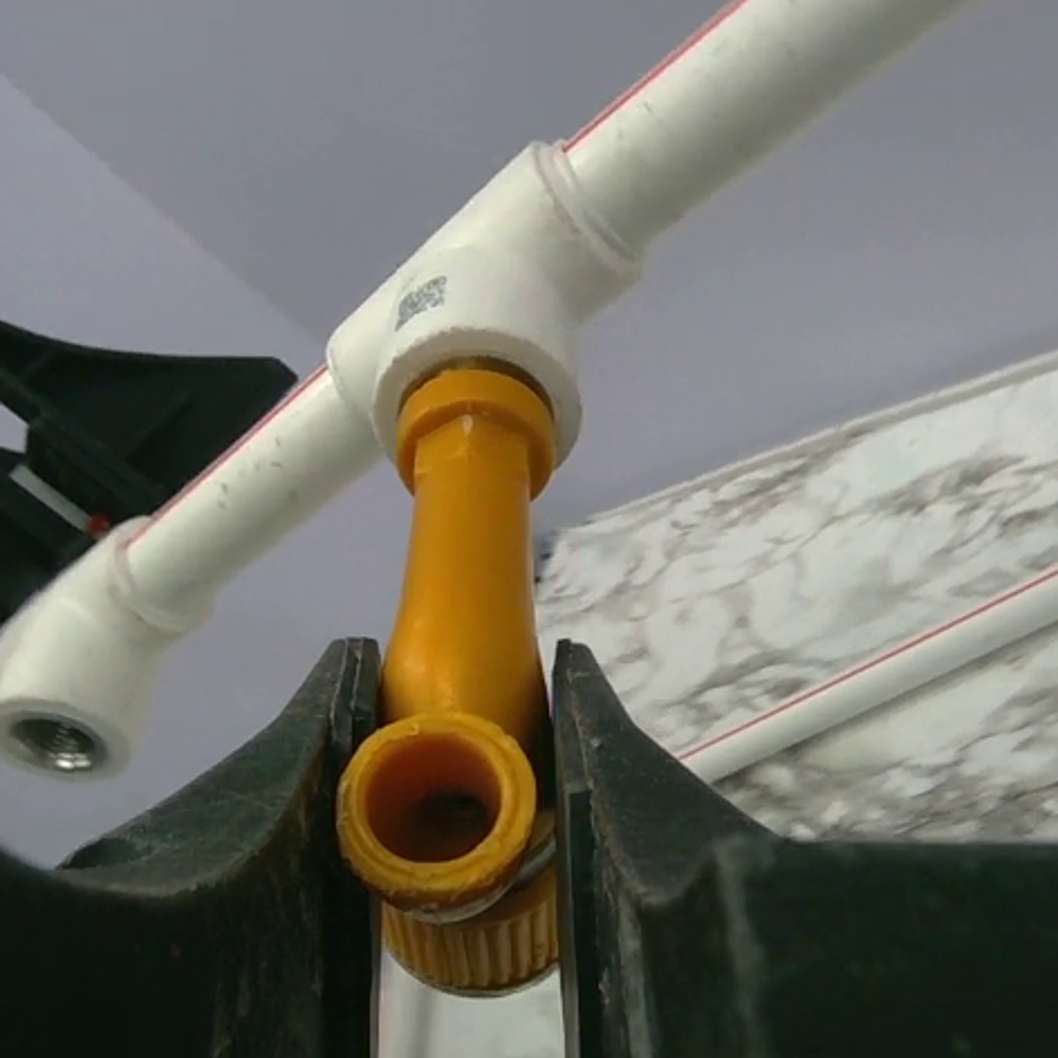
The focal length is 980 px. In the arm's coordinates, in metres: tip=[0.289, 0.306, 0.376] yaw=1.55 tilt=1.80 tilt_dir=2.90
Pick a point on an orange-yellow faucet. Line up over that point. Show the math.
Orange-yellow faucet: at (447, 839)
Where the gripper would land: right of the picture
Gap right in the picture ≈ 0.005 m, ignoring height (the point only appears left of the landing spot because of the viewpoint)
Gap up in the picture ≈ -0.042 m
Picture right, in the arm's axes = (cos(yaw), sin(yaw)) = (cos(1.55), sin(1.55)) = (0.021, 1.000)
Picture up, in the arm's axes = (-sin(yaw), cos(yaw)) = (-1.000, 0.021)
Move = gap right × picture right + gap up × picture up = 0.005 × (0.021, 1.000) + (-0.042) × (-1.000, 0.021) = (0.042, 0.004) m
Target = tip + move = (0.289, 0.306) + (0.042, 0.004) = (0.331, 0.310) m
Length of the move = √(0.042² + 0.004²) = 0.042 m
Lined up before the move (within 0.02 m)? 0.042 ≥ 0.02, so no
